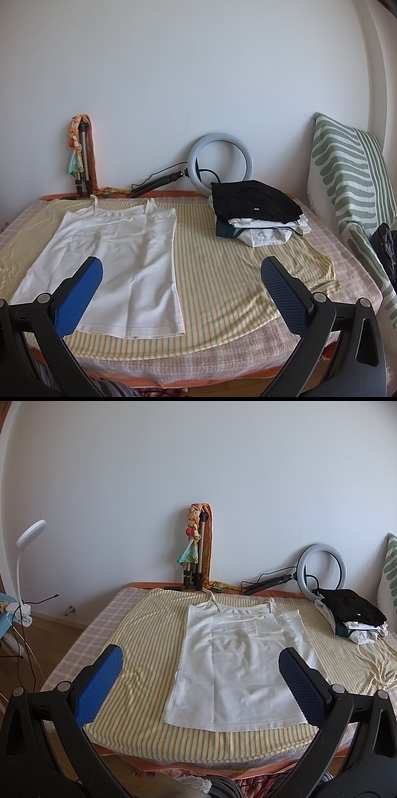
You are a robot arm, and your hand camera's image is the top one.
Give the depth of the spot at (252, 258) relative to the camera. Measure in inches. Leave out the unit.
16.5
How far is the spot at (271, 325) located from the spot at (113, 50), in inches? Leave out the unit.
36.3
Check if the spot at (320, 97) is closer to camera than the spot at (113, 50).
Nope.
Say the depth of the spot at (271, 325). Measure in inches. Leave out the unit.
10.1
